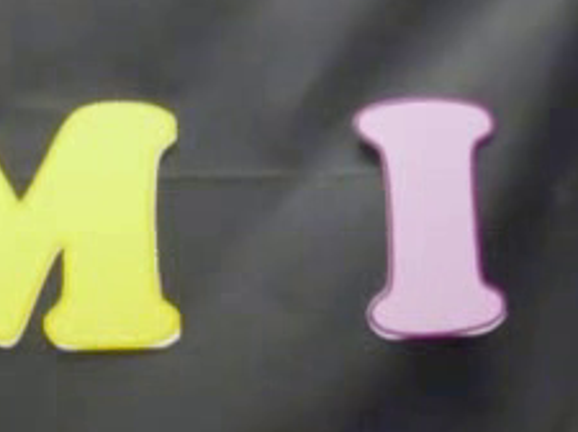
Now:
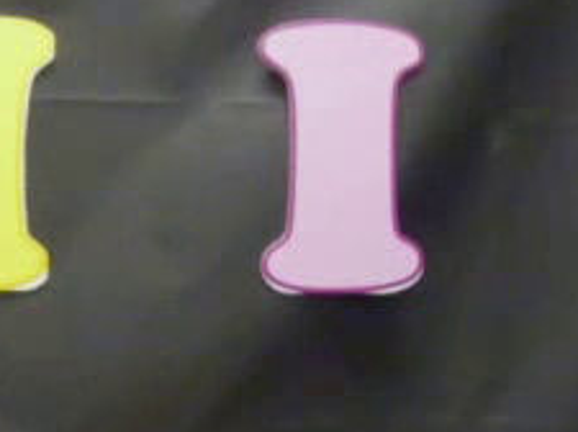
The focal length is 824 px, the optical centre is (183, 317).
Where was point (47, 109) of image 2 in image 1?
[172, 185]
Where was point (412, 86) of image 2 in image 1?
[486, 152]
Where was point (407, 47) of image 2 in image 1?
[480, 119]
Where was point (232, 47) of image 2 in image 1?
[330, 125]
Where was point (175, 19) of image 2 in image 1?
[280, 101]
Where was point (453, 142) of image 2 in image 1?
[523, 200]
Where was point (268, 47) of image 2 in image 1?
[362, 124]
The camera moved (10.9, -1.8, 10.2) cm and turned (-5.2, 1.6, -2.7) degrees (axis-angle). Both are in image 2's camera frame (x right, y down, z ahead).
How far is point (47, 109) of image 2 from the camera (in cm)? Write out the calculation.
In image 1: (172, 185)
Lens distortion: too large to triangulate
Depth: about 79.3 cm
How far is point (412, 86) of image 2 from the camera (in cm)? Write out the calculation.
In image 1: (486, 152)
Lens distortion: too large to triangulate
Depth: about 80.8 cm
